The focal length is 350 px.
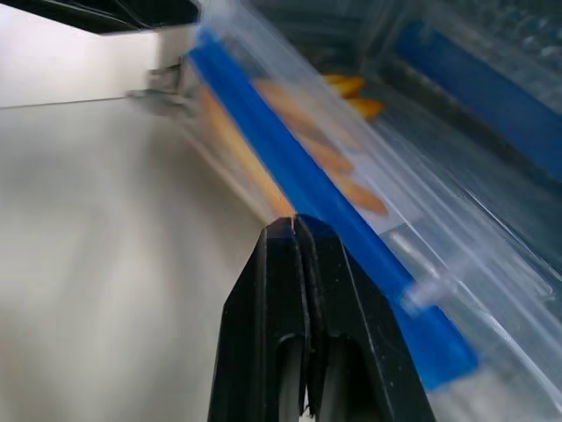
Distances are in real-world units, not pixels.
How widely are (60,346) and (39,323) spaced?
14mm

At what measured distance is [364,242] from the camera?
112mm

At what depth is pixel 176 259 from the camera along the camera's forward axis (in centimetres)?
17.6

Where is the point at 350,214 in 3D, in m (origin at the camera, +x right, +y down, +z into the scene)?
(0.025, 0.001, 0.118)

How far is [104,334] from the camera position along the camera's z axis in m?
0.140

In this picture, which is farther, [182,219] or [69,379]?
[182,219]

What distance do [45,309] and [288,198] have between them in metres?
0.109

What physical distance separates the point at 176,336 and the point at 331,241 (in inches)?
4.06

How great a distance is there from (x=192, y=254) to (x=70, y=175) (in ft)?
0.276

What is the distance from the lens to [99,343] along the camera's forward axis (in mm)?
137

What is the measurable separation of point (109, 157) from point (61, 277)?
8.5 cm

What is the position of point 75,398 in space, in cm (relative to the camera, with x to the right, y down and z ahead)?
(-7.1, 6.7, 12.1)

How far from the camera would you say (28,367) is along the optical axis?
0.124m

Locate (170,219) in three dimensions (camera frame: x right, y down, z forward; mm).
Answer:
(-58, 5, 192)

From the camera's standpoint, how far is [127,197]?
0.637 ft

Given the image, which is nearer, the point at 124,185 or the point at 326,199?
the point at 326,199

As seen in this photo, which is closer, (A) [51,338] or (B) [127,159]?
(A) [51,338]

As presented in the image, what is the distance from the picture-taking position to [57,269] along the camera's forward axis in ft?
0.503

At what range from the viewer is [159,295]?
6.28 inches

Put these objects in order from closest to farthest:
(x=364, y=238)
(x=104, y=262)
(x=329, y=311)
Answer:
(x=329, y=311) → (x=364, y=238) → (x=104, y=262)

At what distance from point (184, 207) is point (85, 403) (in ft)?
0.350

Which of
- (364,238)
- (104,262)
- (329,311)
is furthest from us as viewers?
(104,262)

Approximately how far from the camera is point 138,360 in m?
0.137
